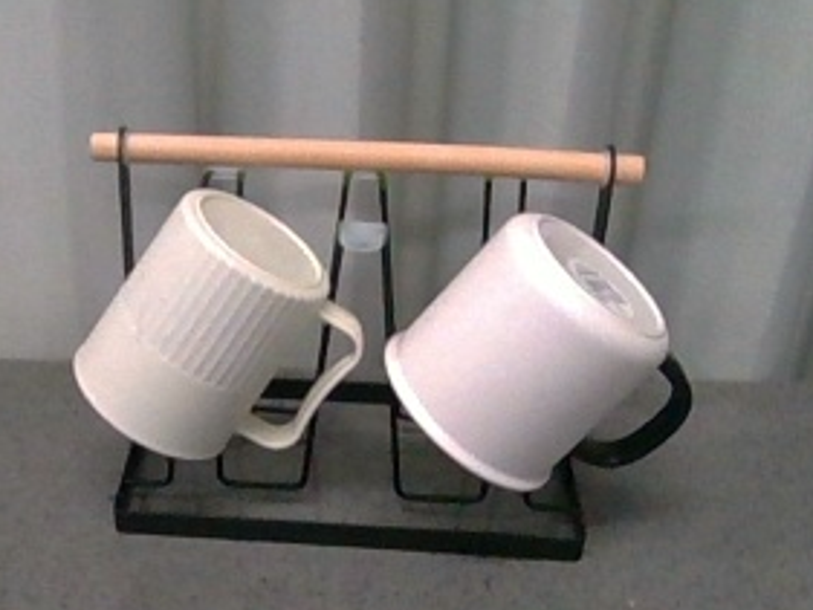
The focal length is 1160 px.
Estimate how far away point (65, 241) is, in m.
0.666
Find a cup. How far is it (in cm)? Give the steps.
Pixel: (177, 362)
Edge pixels: (155, 448), (297, 237)
Apparent size = √((297 − 155)² + (448 − 237)²) = 254 px
Actual size ≈ 11.4 cm
Depth = focal length × actual size ÷ apparent size = 1160 × 11.4 ÷ 254 = 52.1 cm
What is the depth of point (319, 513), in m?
0.568
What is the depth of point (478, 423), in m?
0.482
